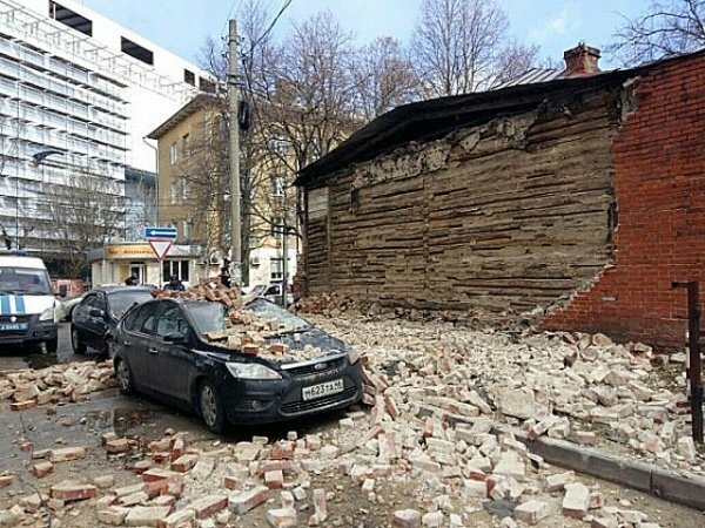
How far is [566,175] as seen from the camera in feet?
29.7

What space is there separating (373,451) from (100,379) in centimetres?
572

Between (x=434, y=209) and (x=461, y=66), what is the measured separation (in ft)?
55.0

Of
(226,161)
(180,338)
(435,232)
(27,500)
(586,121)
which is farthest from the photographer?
(226,161)

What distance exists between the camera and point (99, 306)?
40.4 ft

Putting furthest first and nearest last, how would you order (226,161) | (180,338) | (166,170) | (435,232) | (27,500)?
(166,170), (226,161), (435,232), (180,338), (27,500)

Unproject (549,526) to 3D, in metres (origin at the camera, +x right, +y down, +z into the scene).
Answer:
(1.29, 1.72, 3.76)

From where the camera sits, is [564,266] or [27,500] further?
[564,266]

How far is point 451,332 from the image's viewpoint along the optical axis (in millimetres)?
9969

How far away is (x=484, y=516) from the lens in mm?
3891

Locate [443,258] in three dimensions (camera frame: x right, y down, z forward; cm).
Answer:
(182, -11, 1146)

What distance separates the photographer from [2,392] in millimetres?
8414

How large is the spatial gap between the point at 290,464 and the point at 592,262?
5.95 metres

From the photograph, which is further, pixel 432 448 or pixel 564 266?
pixel 564 266

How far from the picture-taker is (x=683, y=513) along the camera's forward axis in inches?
159

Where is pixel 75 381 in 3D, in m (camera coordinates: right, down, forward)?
(-4.21, 1.80, 8.72)

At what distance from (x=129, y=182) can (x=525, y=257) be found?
6092 centimetres

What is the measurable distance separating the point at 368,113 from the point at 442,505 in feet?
73.6

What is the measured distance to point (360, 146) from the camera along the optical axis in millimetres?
13555

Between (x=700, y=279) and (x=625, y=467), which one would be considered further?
(x=700, y=279)

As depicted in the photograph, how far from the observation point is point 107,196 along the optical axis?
146 feet

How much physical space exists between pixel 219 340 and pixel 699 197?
629cm

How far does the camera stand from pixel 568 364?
726 cm
